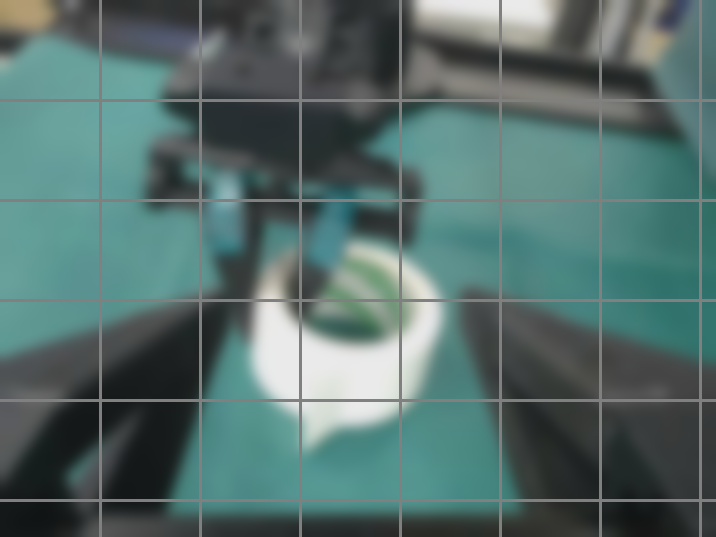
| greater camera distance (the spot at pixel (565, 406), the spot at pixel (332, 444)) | the spot at pixel (332, 444) |
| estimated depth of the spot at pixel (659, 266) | 568 mm |
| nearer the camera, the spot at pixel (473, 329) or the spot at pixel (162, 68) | the spot at pixel (473, 329) |
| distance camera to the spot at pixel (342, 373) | 350 mm |
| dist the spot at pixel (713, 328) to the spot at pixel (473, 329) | 435 mm |
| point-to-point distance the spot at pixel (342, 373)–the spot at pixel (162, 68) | 477 mm |
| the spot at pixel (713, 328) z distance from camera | 517 mm |
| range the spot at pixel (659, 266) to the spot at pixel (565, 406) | 513 mm |
